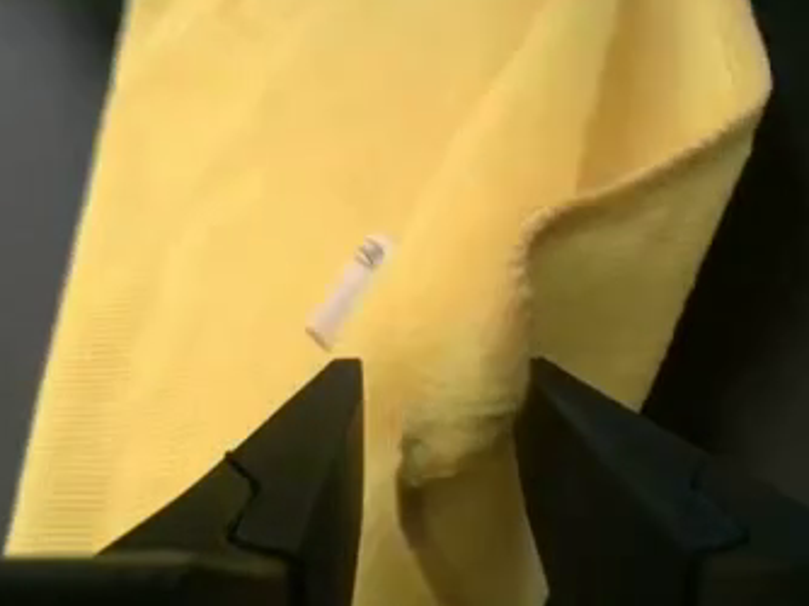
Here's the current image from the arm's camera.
Operator: How far to the left or right of where the gripper is pointing is the small white label (millimeters)?
Robot: 21 left
Operator: Is the yellow towel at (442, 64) less than 200 millimetres from the gripper's fingertips? Yes or no?
Robot: Yes.
Operator: Report the distance the small white label lies ahead of the fingertips along the gripper's heading. Answer in millimeters. Just the number.
Robot: 66
